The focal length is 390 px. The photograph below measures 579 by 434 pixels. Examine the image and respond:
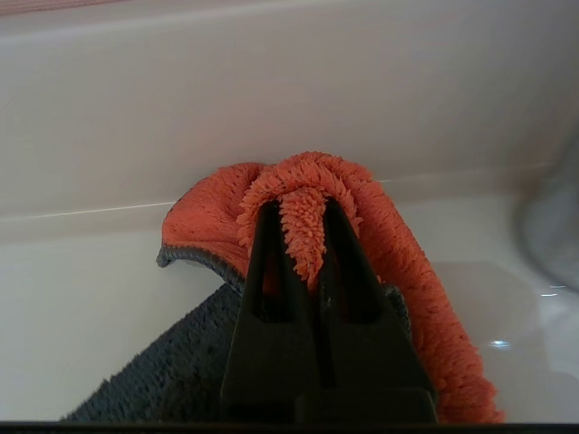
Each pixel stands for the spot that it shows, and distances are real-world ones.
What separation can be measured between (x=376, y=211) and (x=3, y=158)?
19.1 centimetres

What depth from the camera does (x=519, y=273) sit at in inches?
7.23

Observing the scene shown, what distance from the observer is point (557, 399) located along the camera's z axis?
0.151m

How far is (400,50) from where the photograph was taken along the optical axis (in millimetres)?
167

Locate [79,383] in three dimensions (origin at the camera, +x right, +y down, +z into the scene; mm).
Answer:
(-90, 71, 160)

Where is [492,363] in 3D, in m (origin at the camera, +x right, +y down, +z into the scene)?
(0.081, 0.059, 0.161)

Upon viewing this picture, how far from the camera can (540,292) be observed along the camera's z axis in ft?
0.583

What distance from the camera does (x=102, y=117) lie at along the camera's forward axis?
18.4 centimetres

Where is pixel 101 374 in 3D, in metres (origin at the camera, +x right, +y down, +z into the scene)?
(-0.082, 0.068, 0.163)

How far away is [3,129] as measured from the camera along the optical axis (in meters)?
0.183

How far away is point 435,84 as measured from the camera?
7.05 inches

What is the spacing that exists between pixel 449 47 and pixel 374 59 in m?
0.030

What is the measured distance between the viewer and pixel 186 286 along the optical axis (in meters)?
0.191

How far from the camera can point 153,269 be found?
0.199 meters

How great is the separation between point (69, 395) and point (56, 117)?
0.127 meters
